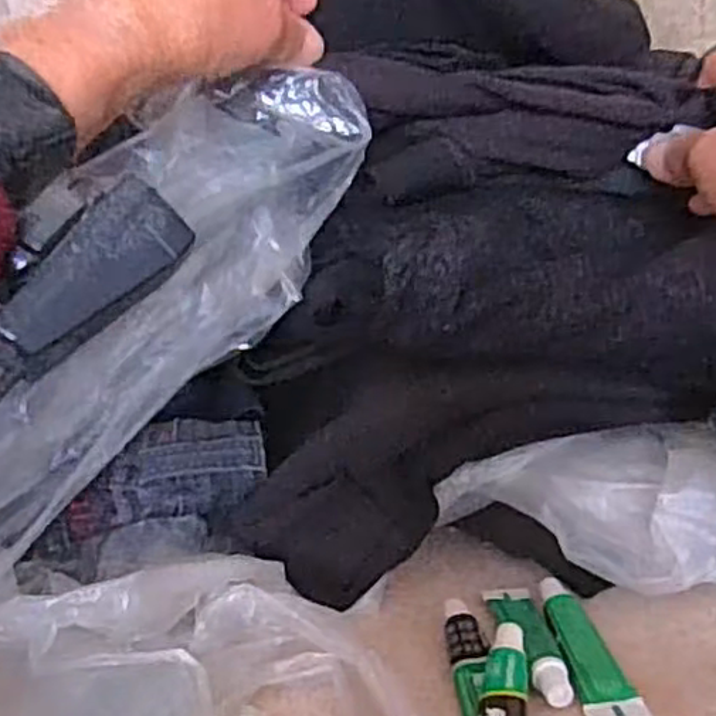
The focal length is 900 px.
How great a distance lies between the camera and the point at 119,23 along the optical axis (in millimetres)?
284

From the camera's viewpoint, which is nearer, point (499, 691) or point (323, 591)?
point (499, 691)

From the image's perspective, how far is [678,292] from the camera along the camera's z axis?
0.34 m

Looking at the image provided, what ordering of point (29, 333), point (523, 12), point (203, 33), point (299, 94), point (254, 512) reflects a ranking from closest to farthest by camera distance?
point (29, 333), point (203, 33), point (254, 512), point (299, 94), point (523, 12)

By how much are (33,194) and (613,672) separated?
0.24 m

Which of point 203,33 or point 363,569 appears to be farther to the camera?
point 363,569

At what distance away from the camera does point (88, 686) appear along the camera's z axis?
302 mm

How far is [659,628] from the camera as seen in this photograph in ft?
1.07

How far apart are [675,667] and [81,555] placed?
218 mm

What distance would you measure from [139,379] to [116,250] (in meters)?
0.07

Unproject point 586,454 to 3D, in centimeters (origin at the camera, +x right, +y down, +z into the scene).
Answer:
(8.9, 3.8, 35.3)

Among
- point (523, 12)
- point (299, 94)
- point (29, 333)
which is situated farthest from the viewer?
point (523, 12)

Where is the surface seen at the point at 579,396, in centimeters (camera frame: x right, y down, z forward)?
(8.7, 1.5, 35.6)

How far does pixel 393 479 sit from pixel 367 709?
9.1 cm

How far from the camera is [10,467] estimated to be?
30.8cm

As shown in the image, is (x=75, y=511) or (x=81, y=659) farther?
(x=75, y=511)

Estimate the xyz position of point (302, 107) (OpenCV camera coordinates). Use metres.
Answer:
(-0.024, -0.106, 0.383)

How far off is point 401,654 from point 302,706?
4.3 cm

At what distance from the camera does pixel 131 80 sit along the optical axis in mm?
289

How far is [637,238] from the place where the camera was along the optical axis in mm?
421

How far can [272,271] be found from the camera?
1.206 ft

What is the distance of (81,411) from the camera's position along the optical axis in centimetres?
31.9

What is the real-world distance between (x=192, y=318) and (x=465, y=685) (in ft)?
0.54
